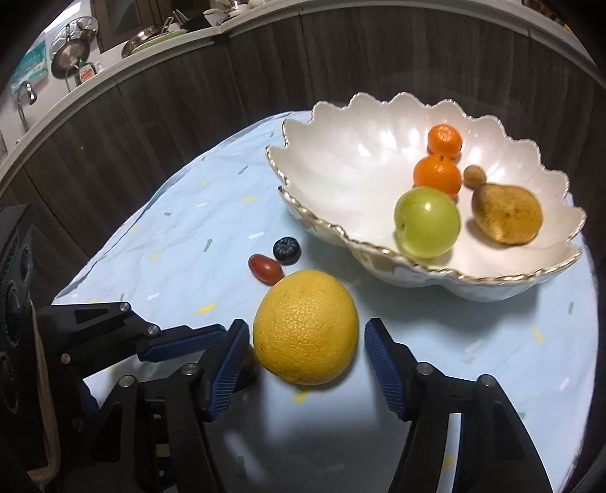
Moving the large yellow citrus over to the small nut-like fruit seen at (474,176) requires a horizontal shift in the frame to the right.
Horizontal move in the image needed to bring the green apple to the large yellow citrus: left.
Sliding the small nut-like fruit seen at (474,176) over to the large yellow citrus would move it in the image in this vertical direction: down.
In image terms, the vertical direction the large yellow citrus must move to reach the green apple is up.
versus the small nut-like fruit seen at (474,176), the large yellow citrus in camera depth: closer
